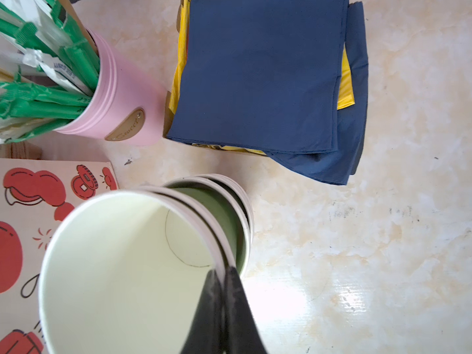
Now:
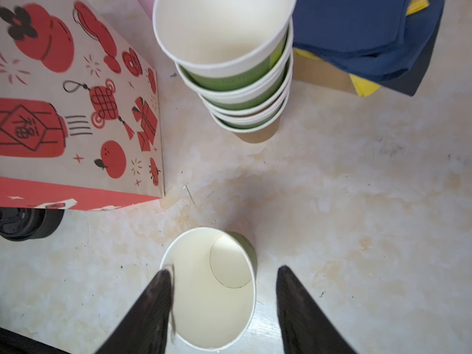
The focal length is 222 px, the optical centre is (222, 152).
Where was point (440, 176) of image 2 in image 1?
[386, 229]
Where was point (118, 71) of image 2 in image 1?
[70, 212]
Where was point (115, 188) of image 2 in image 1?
hidden
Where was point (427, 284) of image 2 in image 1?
[387, 323]
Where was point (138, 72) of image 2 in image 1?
[93, 190]
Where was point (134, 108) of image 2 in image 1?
hidden
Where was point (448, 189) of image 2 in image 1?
[393, 240]
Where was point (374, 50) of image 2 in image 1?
[315, 153]
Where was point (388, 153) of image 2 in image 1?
[342, 215]
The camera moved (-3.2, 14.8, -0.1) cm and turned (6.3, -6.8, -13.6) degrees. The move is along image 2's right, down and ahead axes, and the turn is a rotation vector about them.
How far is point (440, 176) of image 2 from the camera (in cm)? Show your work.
Match in image 1: (386, 229)
Lens distortion: small
Corrected for the turn = (386, 229) rotated by (-6.3, 6.8, 13.6) degrees = (412, 314)
Shift in y = 314 - 176 = 138 px
Pixels from centre = 314 - 152 = 162 px
Depth = (focal length · move down - pixels from centre · move ahead) / shift = (222 · 14.8 - 162 · (-0.1)) / 138 = (3285.6 - (-16.2)) / 138 = 3301.8 / 138 = 23.9 cm
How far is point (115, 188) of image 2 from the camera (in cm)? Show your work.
Match in image 1: hidden, so can't triangulate
Depth by eye ≈ 23.8 cm
